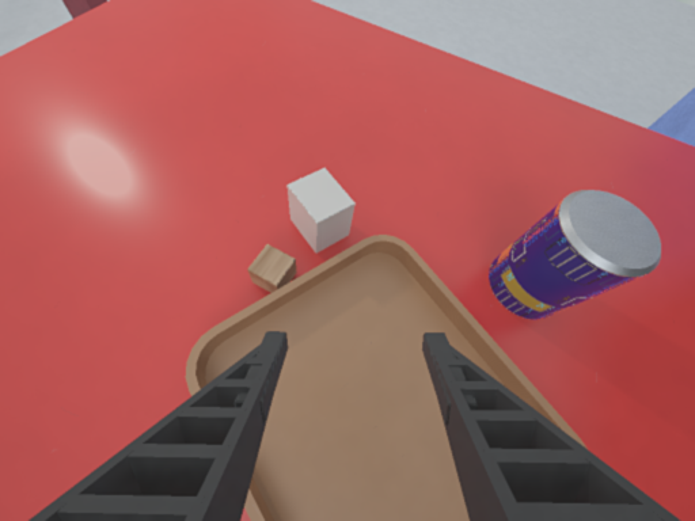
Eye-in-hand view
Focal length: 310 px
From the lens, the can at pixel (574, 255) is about twenty-two centimetres away.
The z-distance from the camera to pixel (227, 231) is thirty-one centimetres.
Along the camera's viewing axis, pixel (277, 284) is twenty-six centimetres out.
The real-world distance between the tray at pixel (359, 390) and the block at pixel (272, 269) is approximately twelve centimetres.
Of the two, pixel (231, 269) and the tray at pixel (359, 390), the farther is pixel (231, 269).
